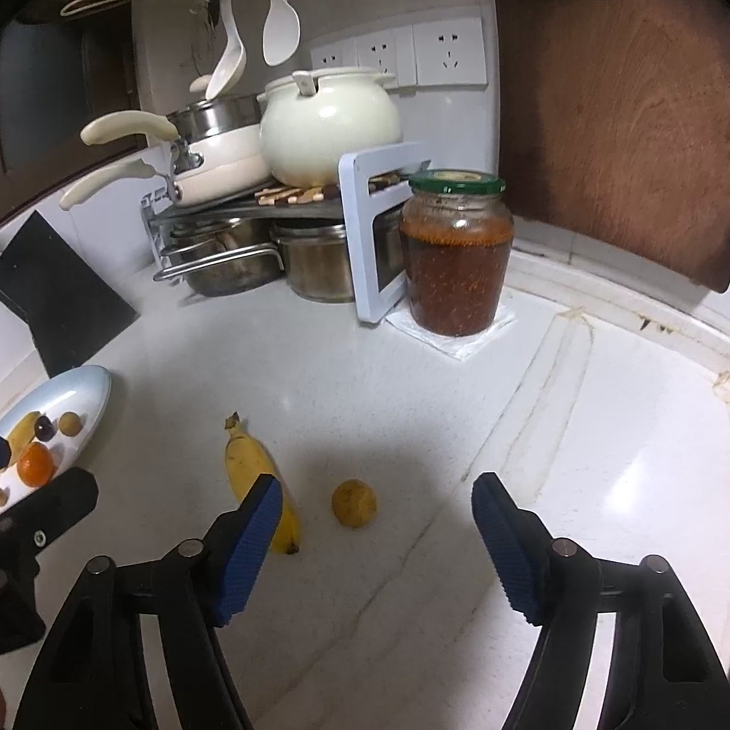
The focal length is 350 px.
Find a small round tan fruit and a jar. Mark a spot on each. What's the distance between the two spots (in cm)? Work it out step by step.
Small round tan fruit: at (354, 500), depth ≈ 18.6 cm
Jar: at (456, 229), depth ≈ 24.6 cm
Difference across the image ≈ 20.0 cm
Depth difference = 24.6 - 18.6 = 6.0 cm
Straight-line distance = √(difference across the image² + depth difference²) = √(20.0² + 6.0²) = 20.9 cm
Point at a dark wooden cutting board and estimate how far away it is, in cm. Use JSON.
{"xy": [625, 170], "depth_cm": 20.8}
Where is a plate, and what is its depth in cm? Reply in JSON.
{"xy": [82, 388], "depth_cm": 30.3}
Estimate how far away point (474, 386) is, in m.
0.273
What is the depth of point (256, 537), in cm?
8.5
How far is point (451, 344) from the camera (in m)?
0.308
